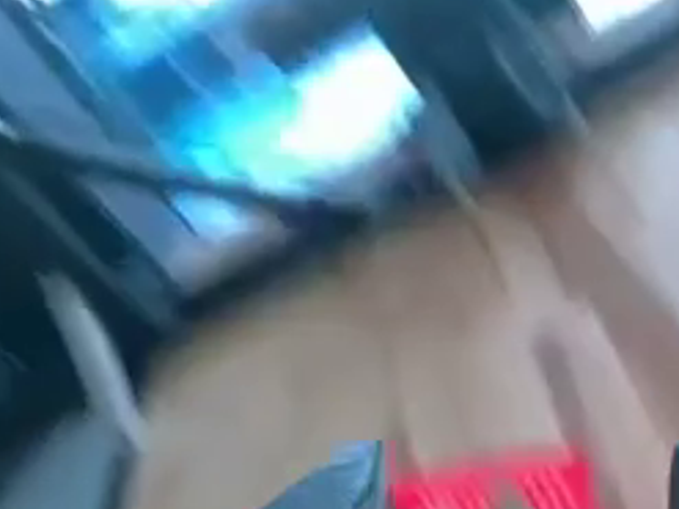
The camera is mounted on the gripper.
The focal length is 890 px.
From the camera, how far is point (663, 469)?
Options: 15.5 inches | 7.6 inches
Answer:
15.5 inches
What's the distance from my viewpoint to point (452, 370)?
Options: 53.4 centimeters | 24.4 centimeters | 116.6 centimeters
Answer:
53.4 centimeters
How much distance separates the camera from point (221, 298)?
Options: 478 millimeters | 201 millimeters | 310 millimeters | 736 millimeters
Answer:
736 millimeters
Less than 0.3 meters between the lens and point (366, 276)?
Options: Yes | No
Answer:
No
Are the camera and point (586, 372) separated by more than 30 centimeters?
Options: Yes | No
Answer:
Yes
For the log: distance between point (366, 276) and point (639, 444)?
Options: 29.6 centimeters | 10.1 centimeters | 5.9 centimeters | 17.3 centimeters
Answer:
29.6 centimeters
